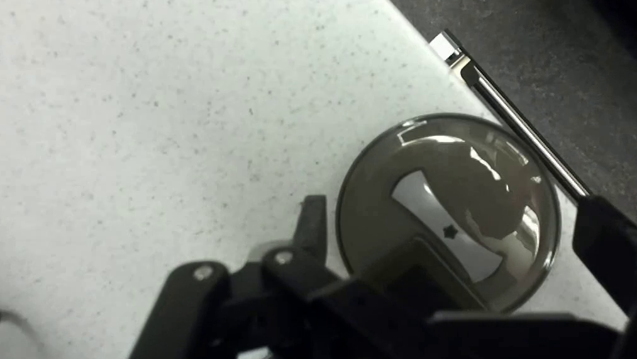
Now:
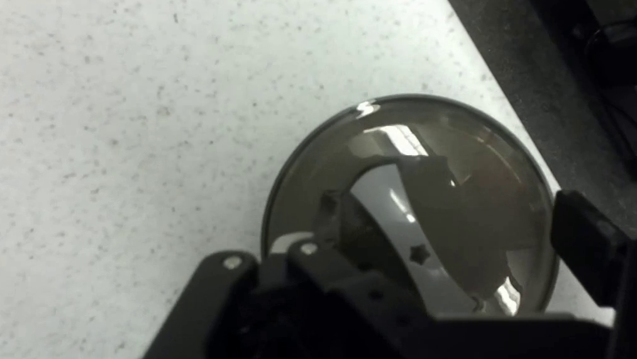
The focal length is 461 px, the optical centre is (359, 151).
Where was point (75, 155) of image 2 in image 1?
[198, 218]
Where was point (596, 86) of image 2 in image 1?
[631, 28]
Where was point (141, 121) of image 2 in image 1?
[238, 187]
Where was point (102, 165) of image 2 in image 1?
[217, 223]
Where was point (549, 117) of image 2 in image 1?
[586, 67]
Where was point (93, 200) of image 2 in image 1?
[215, 248]
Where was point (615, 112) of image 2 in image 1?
out of view
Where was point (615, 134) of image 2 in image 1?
out of view
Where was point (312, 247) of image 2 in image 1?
on the gripper
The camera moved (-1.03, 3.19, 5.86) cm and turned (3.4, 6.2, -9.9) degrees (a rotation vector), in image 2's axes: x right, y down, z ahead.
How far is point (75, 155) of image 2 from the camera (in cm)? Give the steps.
Same point in image 1: (198, 218)
Lens distortion: small
With the camera's turn undone = (198, 218) rotated by (-3.4, -6.2, 9.9) degrees = (126, 215)
Disparity in y = 215 - 155 = 60 px
Pixels from centre = 215 - 151 = 64 px
Depth = (focal length * move down - pixels from centre * move ahead) / disparity = (461 * 3.19 - 64 * 5.86) / 60 = (1470.59 - 375.04) / 60 = 1095.55 / 60 = 18.3 cm
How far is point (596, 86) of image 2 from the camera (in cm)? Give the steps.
Same point in image 1: (631, 28)
Lens distortion: small
With the camera's turn undone = (631, 28) rotated by (-3.4, -6.2, 9.9) degrees = (579, 104)
Disparity in y = 104 - 86 = 18 px
Pixels from centre = 104 - 151 = -47 px
Depth = (focal length * move down - pixels from centre * move ahead) / disparity = (461 * 3.19 - (-47) * 5.86) / 18 = (1470.59 - (-275.42)) / 18 = 1746.01 / 18 = 97.0 cm
